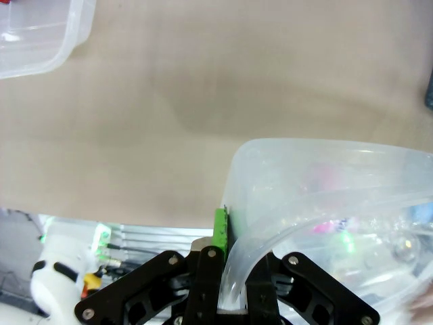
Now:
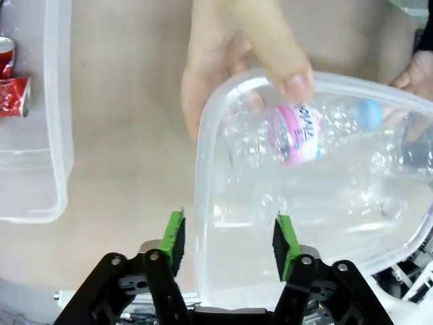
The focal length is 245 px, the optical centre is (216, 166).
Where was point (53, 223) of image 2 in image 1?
[50, 117]
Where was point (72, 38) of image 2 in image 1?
out of view
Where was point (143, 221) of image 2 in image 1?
[155, 118]
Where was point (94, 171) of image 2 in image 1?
[110, 49]
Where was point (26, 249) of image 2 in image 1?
[13, 156]
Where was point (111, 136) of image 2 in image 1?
[137, 9]
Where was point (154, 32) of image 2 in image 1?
out of view
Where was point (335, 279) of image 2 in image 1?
on the gripper
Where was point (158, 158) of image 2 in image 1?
[186, 38]
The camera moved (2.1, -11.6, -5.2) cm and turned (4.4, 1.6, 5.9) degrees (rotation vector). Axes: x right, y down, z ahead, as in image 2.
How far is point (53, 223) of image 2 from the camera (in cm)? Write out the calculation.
In image 1: (50, 117)
Lens distortion: too large to triangulate
Depth by eye ≈ 33.5 cm
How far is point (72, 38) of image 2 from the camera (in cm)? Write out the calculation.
In image 1: out of view, so can't triangulate
Depth by eye ≈ 23.4 cm
